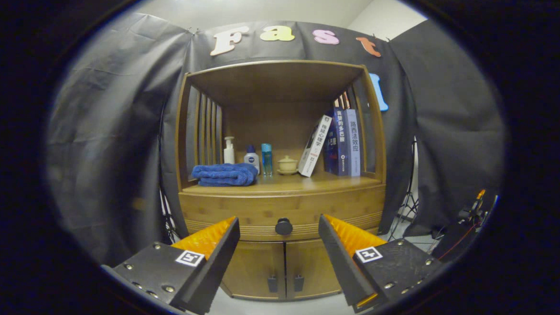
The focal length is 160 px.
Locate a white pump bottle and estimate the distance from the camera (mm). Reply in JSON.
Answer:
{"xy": [229, 150], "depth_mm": 628}

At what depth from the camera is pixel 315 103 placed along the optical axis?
70.2 cm

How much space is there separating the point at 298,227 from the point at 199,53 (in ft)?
3.902

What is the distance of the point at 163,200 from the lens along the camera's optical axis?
0.653m

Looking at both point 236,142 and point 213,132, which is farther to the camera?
point 236,142

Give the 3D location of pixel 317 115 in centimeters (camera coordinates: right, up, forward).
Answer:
(17.8, 22.9, 70.5)

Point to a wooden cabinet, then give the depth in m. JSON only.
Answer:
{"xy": [182, 138], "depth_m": 0.363}

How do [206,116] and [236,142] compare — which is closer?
[206,116]

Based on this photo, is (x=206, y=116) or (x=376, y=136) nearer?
(x=376, y=136)

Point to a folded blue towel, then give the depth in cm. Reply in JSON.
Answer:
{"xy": [225, 174], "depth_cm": 40.1}

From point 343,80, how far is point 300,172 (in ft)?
1.340

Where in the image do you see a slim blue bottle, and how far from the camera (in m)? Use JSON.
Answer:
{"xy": [267, 158], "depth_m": 0.619}

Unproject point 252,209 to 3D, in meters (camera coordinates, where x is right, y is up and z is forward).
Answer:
(-0.062, -0.136, 0.335)

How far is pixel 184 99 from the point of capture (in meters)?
0.356

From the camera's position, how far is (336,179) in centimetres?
44.4

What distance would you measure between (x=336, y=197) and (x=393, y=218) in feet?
3.382

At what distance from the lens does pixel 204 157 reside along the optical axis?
502mm

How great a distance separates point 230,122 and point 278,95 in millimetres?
271

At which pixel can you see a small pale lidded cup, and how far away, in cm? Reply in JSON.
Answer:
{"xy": [288, 164], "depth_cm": 59.3}

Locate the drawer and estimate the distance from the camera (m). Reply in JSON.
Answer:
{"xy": [256, 214], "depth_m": 0.335}

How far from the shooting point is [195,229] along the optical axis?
329 millimetres

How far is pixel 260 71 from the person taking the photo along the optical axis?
0.400m

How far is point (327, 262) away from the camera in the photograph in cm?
34.1
